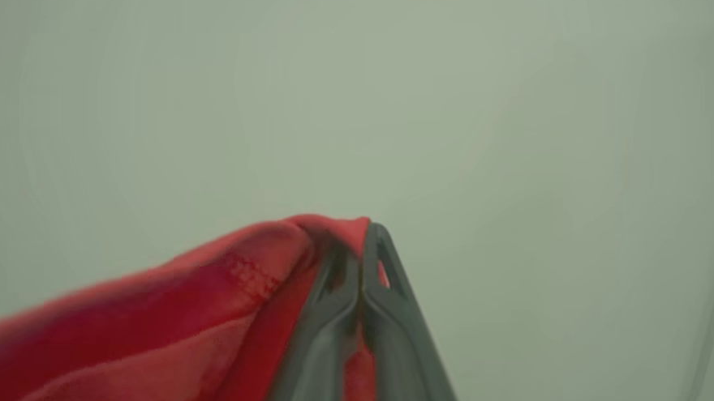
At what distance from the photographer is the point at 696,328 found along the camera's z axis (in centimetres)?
90.7

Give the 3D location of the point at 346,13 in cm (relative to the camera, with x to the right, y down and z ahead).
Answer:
(-1.7, -31.1, 66.1)

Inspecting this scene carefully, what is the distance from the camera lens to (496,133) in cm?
75.2

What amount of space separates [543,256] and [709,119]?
1.581 ft

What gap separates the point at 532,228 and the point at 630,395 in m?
0.500

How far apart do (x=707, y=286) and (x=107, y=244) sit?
1208 mm

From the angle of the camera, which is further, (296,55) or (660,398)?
(660,398)

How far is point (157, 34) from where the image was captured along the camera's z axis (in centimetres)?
56.6

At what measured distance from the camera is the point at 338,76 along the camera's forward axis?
669mm

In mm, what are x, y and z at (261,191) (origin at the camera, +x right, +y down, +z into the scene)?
(-153, -14, 637)

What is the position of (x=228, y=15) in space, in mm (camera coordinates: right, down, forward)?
(-194, -278, 598)

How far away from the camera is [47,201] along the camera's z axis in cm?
52.8

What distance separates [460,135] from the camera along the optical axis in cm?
75.4

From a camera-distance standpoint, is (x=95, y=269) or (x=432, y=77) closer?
(x=95, y=269)

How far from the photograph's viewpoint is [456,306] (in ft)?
2.623

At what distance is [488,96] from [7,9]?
0.729 meters

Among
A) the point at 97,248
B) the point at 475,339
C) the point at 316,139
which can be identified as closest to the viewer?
the point at 97,248

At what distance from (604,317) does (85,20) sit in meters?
1.098

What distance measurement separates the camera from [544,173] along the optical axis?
2.591 ft

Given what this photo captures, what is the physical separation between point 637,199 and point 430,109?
505 millimetres

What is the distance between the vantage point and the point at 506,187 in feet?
2.565

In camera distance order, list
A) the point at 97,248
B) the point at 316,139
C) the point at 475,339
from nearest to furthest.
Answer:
the point at 97,248 → the point at 316,139 → the point at 475,339

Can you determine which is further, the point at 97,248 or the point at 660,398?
the point at 660,398
